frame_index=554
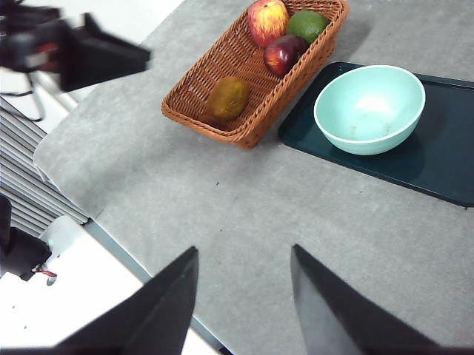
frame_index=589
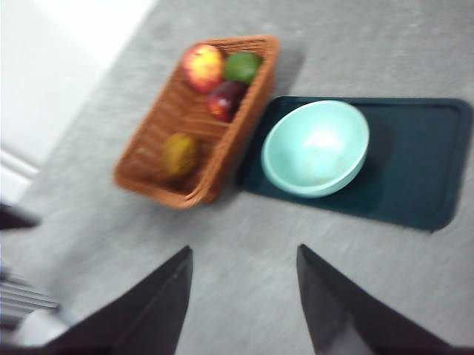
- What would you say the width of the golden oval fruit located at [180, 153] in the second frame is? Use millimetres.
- 52 mm
